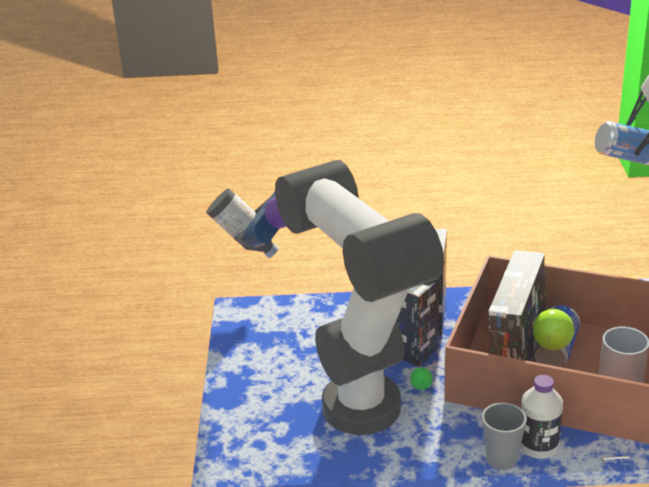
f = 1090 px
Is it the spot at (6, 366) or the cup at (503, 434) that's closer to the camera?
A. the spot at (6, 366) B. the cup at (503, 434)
B. the cup at (503, 434)

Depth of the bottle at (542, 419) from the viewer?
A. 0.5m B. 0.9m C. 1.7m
C. 1.7m

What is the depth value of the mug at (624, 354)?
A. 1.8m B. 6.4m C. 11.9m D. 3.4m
A. 1.8m

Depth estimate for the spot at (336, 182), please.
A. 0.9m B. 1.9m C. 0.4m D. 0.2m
B. 1.9m

